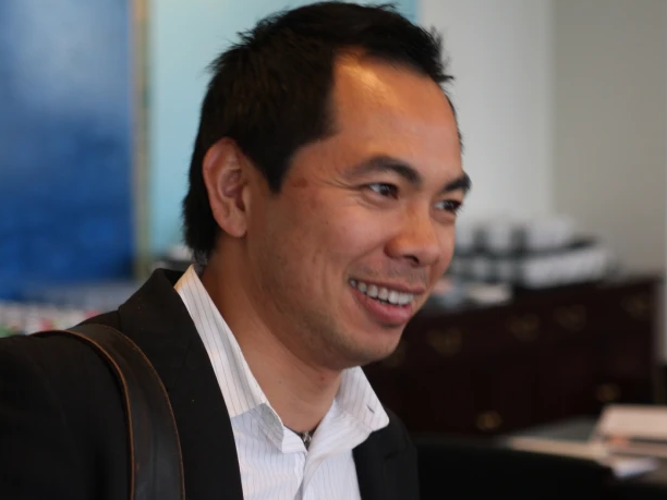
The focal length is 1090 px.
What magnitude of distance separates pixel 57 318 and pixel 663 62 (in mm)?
3629

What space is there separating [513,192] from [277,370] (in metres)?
4.47

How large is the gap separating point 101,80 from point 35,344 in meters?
2.76

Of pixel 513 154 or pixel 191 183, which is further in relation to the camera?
pixel 513 154

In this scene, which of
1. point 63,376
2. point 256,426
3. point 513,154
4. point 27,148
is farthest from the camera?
point 513,154

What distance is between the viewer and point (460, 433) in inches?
169

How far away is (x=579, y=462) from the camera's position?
2043 millimetres

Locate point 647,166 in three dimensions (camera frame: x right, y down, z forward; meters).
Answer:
(1.60, -0.43, 5.51)

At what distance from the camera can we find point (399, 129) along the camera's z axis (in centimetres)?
124

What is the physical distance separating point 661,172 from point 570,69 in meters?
0.77

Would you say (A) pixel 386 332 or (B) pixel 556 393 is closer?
(A) pixel 386 332

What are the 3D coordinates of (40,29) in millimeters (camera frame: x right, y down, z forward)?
(-945, -711, 3533)

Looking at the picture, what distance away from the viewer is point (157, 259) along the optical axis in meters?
3.89

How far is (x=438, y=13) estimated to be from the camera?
5.00 meters

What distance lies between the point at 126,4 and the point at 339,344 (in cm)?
282

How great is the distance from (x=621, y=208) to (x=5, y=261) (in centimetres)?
335

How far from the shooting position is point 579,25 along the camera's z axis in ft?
18.8

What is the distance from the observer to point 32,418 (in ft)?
3.36

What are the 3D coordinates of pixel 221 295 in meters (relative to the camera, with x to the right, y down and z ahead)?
(-0.14, 0.06, 1.33)

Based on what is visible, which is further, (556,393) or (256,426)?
(556,393)

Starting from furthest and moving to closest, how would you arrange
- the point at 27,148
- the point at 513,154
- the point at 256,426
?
the point at 513,154, the point at 27,148, the point at 256,426

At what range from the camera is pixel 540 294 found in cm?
462

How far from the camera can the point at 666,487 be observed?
1.96 meters
